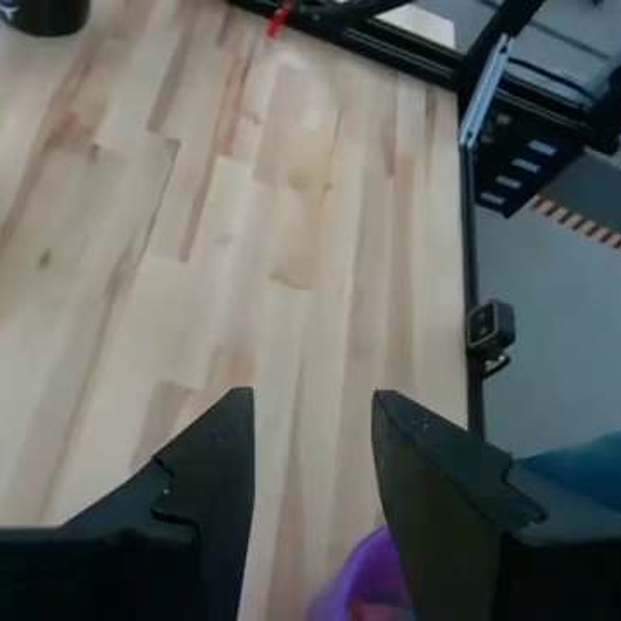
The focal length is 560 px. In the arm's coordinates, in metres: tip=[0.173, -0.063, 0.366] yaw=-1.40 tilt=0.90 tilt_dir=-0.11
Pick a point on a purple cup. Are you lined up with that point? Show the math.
Purple cup: pixel (370, 580)
Spot straight below the gripper: (114, 565)
Error right in the picture ≈ 0.158 m
Error up in the picture ≈ -0.012 m
Picture right, in the arm's axes = (cos(yaw), sin(yaw)) = (cos(-1.40), sin(-1.40)) = (0.170, -0.985)
Picture up, in the arm's axes = (-sin(yaw), cos(yaw)) = (0.985, 0.170)
Move = error right × picture right + error up × picture up = 0.158 × (0.170, -0.985) + (-0.012) × (0.985, 0.170) = (0.015, -0.158) m
Goal = tip + move = (0.173, -0.063) + (0.015, -0.158) = (0.188, -0.221) m
Length of the move = √(0.015² + (-0.158)²) = 0.159 m
Lined up (within 0.02 m)? 0.159 ≥ 0.02, so no
